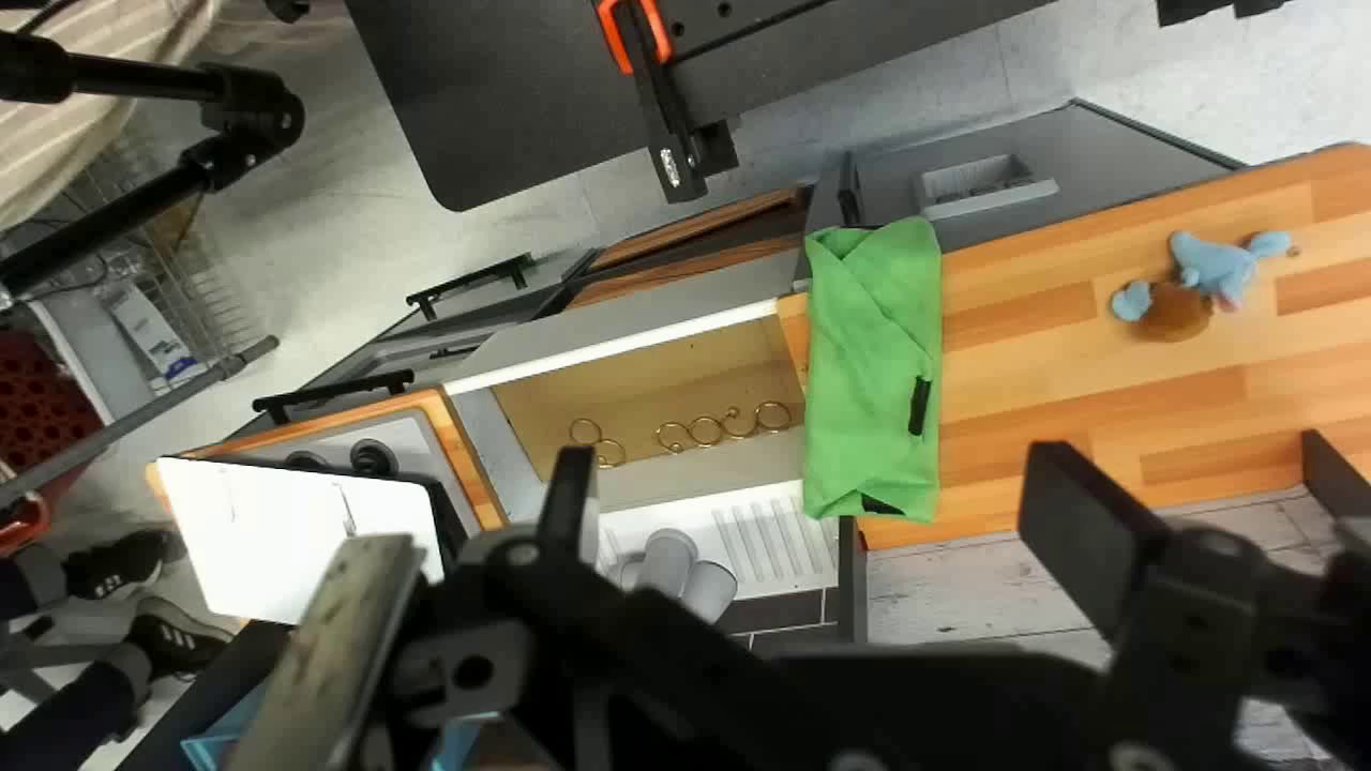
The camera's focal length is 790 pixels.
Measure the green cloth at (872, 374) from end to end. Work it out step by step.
Actual size: about 24.0 cm
Endpoints: (871, 514), (874, 231)
Size in pixels = sqrt((874 - 871)^2 + (514 - 231)^2) = 283 px
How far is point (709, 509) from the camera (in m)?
0.732
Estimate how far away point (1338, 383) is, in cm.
54.8
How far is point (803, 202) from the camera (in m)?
1.002
